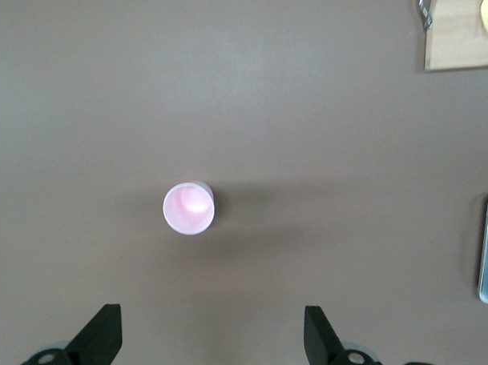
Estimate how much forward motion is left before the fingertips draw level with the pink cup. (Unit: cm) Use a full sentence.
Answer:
The gripper's remaining advance to be level with the pink cup is 37.0 cm.
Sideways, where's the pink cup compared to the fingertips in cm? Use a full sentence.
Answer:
In the left-right direction, the pink cup is displaced from the claw by 6.9 cm left.
